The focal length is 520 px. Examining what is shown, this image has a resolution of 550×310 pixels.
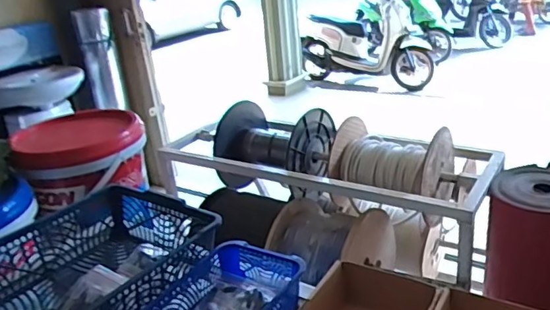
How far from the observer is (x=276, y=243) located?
55.65 inches

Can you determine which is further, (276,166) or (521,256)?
(276,166)

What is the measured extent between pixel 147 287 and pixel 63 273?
214 mm

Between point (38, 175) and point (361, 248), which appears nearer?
point (38, 175)

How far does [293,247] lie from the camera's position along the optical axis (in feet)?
4.60

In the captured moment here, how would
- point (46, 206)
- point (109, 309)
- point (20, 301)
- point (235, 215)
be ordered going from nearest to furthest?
point (109, 309), point (20, 301), point (46, 206), point (235, 215)

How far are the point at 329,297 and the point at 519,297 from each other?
36.93 inches

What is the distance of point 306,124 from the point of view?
1.59 metres

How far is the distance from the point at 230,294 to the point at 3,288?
12.73 inches

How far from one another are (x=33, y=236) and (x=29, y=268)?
50 millimetres

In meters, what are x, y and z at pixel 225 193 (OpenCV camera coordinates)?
(-0.160, 0.125, 1.683)

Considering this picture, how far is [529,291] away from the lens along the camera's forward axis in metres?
1.29

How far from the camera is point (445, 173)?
139.8cm

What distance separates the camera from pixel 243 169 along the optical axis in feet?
5.76

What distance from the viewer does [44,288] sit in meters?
0.73

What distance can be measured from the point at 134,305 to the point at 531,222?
104.5 cm

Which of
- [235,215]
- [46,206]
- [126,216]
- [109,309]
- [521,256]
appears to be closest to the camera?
[109,309]

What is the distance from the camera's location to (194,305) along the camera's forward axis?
63.3cm

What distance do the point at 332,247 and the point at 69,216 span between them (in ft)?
2.42

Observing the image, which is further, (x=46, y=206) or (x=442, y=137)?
(x=442, y=137)

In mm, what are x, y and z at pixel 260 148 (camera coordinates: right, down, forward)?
(-50, -23, 1739)

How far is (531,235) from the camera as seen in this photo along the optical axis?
1277mm

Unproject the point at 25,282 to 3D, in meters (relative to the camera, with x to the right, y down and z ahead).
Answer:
(-0.345, 0.176, 0.715)
